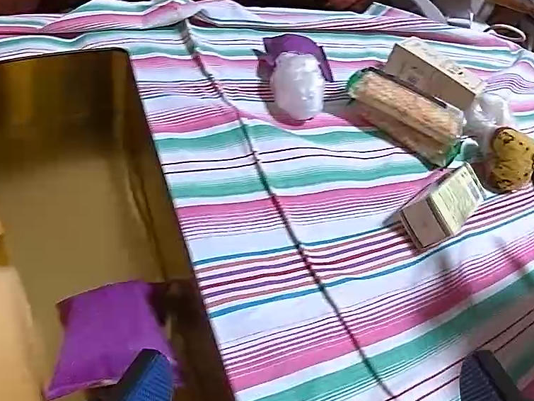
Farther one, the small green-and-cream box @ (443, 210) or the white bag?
The white bag
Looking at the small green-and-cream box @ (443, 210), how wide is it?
35 millimetres
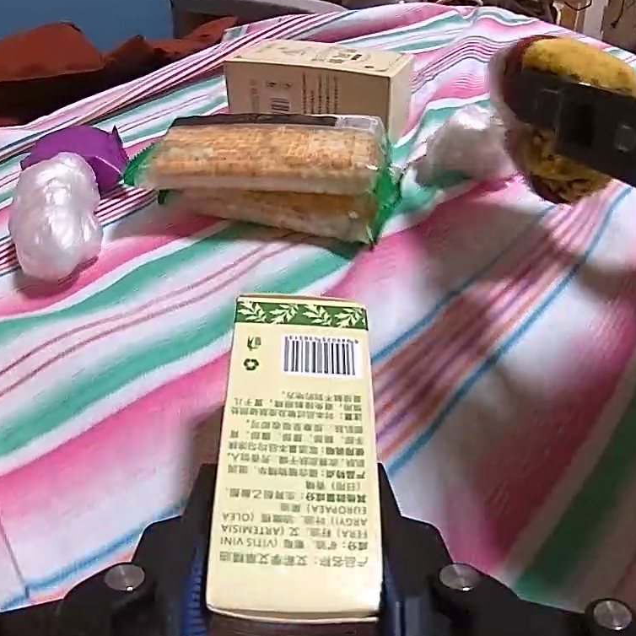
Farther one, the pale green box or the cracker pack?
The cracker pack
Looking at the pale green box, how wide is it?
29 millimetres
